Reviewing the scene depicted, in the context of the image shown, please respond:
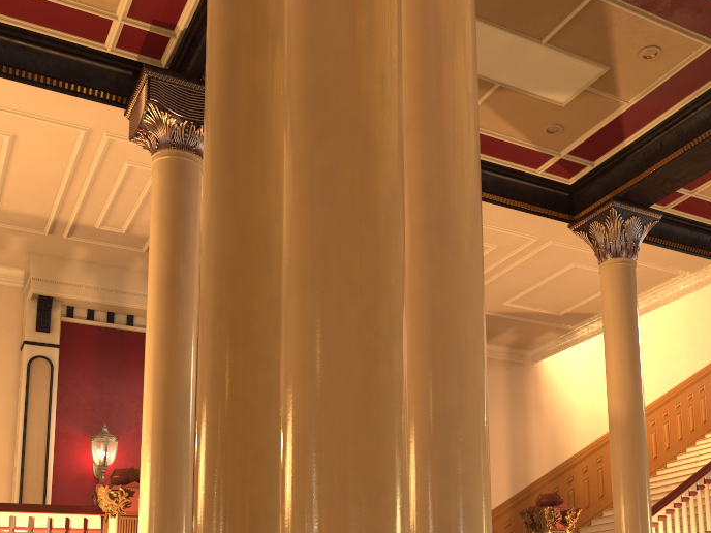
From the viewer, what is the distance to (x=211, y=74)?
12.0ft

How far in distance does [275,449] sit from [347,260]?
90 cm

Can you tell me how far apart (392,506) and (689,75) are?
242 inches

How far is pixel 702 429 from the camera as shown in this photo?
50.9ft

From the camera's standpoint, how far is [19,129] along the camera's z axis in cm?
857

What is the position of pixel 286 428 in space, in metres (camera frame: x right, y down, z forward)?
(-0.18, 0.42, 2.38)

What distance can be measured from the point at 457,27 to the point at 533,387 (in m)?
10.8

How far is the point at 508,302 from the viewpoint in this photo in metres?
12.3

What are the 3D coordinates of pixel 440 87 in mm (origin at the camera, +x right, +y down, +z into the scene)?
(350, -726, 3974)

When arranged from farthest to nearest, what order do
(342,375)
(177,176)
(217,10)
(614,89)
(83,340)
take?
1. (83,340)
2. (614,89)
3. (177,176)
4. (217,10)
5. (342,375)

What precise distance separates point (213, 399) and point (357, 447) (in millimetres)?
976

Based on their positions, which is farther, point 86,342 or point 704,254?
point 86,342

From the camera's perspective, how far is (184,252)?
6708mm

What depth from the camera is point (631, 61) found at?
7.29 m

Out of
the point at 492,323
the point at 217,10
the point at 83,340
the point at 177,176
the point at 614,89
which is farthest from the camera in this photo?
the point at 492,323

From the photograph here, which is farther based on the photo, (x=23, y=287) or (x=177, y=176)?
(x=23, y=287)

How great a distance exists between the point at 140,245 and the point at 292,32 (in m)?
8.22

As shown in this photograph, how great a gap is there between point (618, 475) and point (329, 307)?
20.6 feet

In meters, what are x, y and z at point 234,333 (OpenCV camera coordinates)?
(-0.41, 0.23, 3.18)

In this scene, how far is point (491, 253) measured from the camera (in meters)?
10.9

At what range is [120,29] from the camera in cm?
711

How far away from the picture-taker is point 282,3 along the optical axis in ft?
12.3
